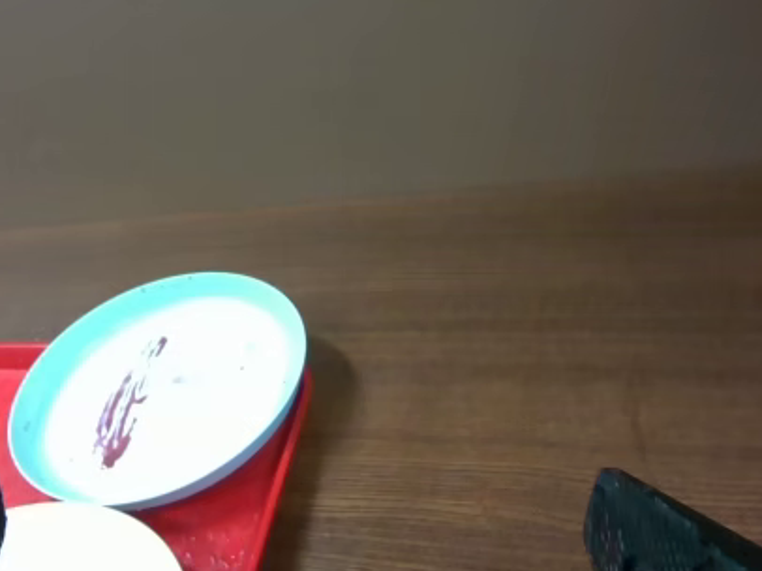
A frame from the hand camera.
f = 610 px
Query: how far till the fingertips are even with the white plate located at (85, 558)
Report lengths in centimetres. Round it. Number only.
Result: 13
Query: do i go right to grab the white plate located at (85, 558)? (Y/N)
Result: N
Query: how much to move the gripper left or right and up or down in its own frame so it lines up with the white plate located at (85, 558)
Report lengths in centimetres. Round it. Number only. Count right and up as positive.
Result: (-10, -17)
